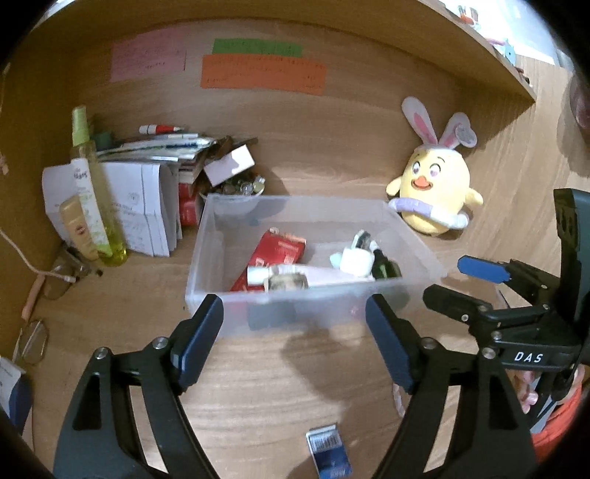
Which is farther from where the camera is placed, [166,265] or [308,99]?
[308,99]

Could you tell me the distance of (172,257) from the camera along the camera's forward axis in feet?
0.919

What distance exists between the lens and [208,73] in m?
0.277

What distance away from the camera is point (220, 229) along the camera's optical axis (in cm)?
30.0

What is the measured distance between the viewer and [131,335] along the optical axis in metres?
0.177

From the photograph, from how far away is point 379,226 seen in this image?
33.7 centimetres

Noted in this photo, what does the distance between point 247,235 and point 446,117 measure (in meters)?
0.506

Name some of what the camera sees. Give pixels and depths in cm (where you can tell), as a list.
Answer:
- yellow spray bottle [92, 184]
- red box [280, 252]: 27.8 cm
- yellow chick plush [435, 188]: 34.2 cm
- small blue packet [328, 451]
- clear plastic bin [221, 236]

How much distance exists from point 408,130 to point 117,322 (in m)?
0.589

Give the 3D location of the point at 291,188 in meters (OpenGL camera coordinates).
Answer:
(-0.006, 0.097, -0.437)

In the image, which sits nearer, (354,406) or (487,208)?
(354,406)

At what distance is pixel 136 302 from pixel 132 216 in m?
0.109

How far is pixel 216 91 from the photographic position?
299mm

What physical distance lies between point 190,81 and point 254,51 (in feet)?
0.379

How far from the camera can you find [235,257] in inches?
11.73

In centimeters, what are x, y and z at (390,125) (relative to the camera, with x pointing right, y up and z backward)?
(19.4, 22.8, -39.0)

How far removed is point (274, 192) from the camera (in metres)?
0.433
